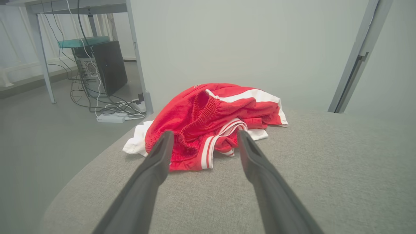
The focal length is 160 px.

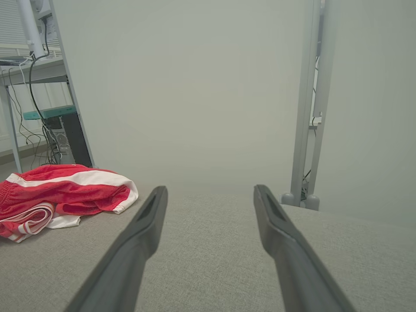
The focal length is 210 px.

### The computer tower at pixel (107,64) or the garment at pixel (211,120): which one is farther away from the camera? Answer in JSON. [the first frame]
{"estimate": "computer tower"}

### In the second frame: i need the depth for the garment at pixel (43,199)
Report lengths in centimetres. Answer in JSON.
{"estimate_cm": 36.5}

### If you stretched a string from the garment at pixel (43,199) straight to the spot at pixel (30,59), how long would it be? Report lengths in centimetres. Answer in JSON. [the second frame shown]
{"estimate_cm": 105.3}

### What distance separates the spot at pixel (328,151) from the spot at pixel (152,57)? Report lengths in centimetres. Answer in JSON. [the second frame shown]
{"estimate_cm": 65.5}

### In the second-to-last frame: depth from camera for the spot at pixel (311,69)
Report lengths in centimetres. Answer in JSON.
{"estimate_cm": 65.5}

